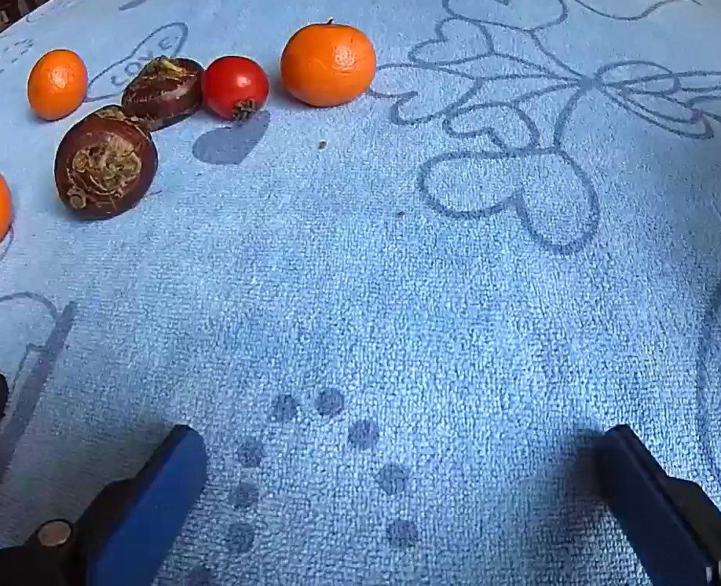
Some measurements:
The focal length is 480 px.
Tell me how far into the scene the spot at x=139, y=67 sits, measured from the camera. Report lengths in m. A rough figure will do.
Answer:
approx. 0.24m
Estimate how far from the lens the spot at x=269, y=412 is. Report lengths in m. A rough figure will do.
Answer:
approx. 0.12m
If I'm looking through this camera, how far away is the blue cloth at x=401, y=293? Report lengths in m. A rough figure will do.
Answer:
approx. 0.13m
What's the depth to the spot at x=282, y=166? Report lengths in m. A rough figure will do.
Answer:
approx. 0.17m
Estimate how far from the lens the spot at x=94, y=124 is. Report lengths in m. A rough figure will do.
Answer:
approx. 0.15m
Is the gap between the camera and the spot at x=632, y=394 smaller than 0.08m?
Answer:
no
Give the depth of the spot at x=514, y=496 relative to the camera. Report lengths in m. A rough figure will do.
Answer:
approx. 0.10m
Find the distance between the spot at x=388, y=364 and the camera. Report lengths in m. A rough figure will do.
Answer:
approx. 0.12m
